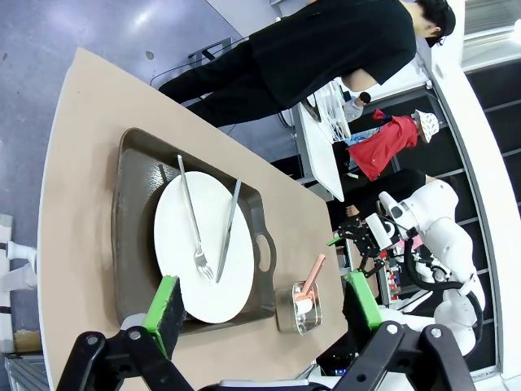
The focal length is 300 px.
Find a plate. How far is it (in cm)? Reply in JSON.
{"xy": [175, 245], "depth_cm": 42.3}
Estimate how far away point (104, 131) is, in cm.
37.3
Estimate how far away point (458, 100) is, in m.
3.64
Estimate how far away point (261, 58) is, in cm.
106.9
